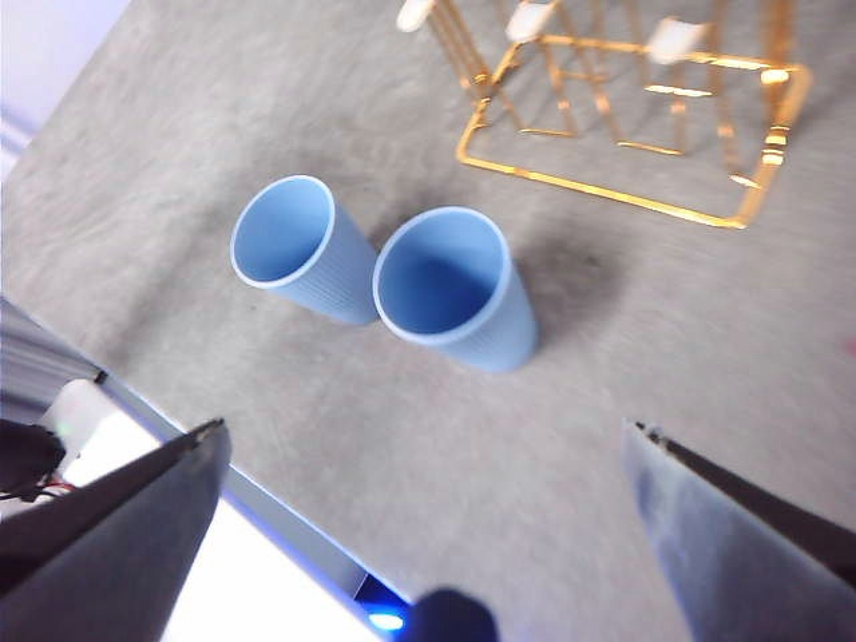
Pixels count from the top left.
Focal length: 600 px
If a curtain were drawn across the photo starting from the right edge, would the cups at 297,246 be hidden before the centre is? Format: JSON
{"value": "no"}
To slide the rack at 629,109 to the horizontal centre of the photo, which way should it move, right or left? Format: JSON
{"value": "left"}
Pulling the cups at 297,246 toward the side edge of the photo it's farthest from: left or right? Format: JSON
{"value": "right"}
